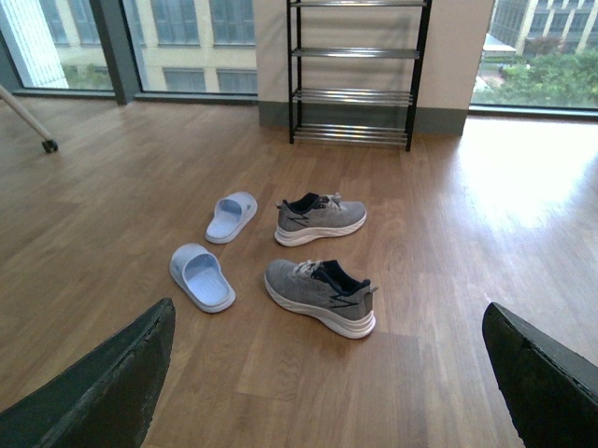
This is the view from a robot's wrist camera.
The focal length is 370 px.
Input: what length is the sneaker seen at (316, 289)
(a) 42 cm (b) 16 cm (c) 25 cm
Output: (c) 25 cm
